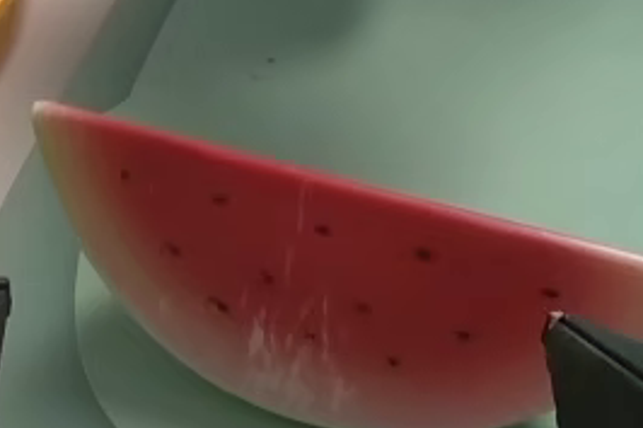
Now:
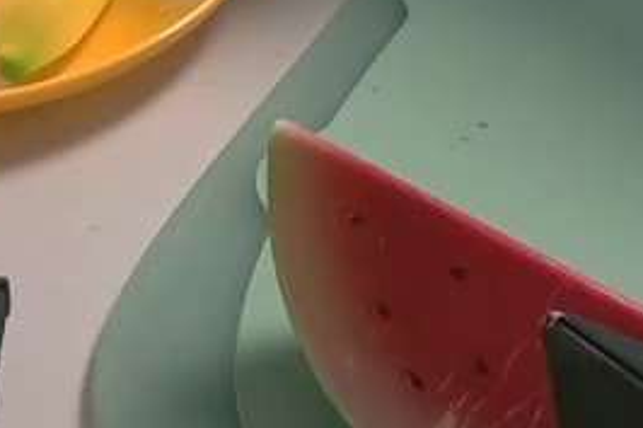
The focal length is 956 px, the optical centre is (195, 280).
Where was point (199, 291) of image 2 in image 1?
[38, 277]
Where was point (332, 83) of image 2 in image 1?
[130, 55]
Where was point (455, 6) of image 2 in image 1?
out of view
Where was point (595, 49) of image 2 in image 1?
out of view
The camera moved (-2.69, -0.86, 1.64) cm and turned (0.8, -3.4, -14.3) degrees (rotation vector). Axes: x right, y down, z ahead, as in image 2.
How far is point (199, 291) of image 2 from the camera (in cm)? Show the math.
In image 1: (38, 277)
Lens distortion: small
With the camera's turn undone = (38, 277) rotated by (-0.8, 3.4, 14.3) degrees = (99, 259)
Parallax in x = 99 - 199 = -100 px
Pixels from centre = 99 - 195 = -96 px
Depth = (focal length × move right - pixels from centre × move ahead) / parallax = (956 × (-2.69) - (-96) × 1.64) / (-100) = (-2571.64 - (-157.44)) / (-100) = -2414.2 / (-100) = 24.1 cm
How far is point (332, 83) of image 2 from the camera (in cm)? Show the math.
In image 1: (130, 55)
Lens distortion: small
With the camera's turn undone = (130, 55) rotated by (-0.8, 3.4, 14.3) degrees = (242, 67)
Parallax in x = 242 - 332 = -90 px
Pixels from centre = 242 - 195 = 47 px
Depth = (focal length × move right - pixels from centre × move ahead) / parallax = (956 × (-2.69) - 47 × 1.64) / (-90) = (-2571.64 - 77.08) / (-90) = -2648.72 / (-90) = 29.4 cm
